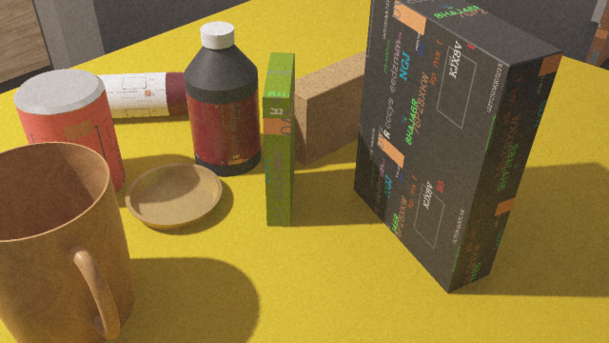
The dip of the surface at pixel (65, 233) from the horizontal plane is 90°.
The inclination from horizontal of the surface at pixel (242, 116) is 90°.
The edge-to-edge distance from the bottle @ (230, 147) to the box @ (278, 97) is 2 cm.
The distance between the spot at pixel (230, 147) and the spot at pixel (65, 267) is 22 cm.
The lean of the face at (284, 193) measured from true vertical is 0°.
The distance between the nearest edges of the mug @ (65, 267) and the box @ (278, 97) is 12 cm.
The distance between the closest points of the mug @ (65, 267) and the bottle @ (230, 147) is 13 cm.
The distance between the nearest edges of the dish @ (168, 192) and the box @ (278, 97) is 4 cm.
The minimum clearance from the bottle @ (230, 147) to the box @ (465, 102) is 10 cm.
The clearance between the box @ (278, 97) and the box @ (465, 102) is 6 cm.
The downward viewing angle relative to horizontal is 38°.
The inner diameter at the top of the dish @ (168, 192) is 8 cm.
